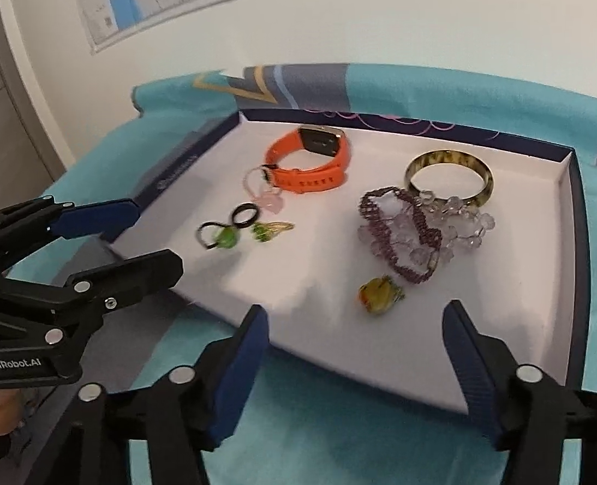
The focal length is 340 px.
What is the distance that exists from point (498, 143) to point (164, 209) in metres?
0.261

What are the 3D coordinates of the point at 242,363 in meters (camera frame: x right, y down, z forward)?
(-0.017, 0.035, 0.091)

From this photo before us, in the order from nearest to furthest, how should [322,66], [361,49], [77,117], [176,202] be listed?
[176,202] < [361,49] < [322,66] < [77,117]

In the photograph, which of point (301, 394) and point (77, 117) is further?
point (77, 117)

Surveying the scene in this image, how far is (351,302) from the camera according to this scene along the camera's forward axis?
0.565ft

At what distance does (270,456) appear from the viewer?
129 mm

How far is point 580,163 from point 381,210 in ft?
0.565

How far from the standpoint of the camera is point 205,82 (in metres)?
0.412

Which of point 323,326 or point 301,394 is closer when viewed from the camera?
point 301,394

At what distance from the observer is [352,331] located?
0.161 m

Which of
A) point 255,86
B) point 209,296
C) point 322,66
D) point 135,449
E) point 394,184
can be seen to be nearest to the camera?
point 135,449

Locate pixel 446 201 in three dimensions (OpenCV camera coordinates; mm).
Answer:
(87, -24, 185)

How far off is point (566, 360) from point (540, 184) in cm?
13.9

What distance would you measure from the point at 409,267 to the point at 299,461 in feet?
0.370

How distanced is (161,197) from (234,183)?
6.4 cm

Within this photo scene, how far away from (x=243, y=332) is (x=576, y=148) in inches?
11.78

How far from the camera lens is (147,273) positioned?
136 millimetres

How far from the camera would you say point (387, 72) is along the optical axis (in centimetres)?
28.1

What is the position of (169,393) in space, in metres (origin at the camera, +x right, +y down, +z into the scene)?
(-0.032, 0.036, 0.071)

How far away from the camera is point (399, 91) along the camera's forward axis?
280 mm

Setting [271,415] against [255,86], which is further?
[255,86]

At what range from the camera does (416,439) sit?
0.386 ft

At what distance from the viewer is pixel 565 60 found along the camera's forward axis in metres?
0.182
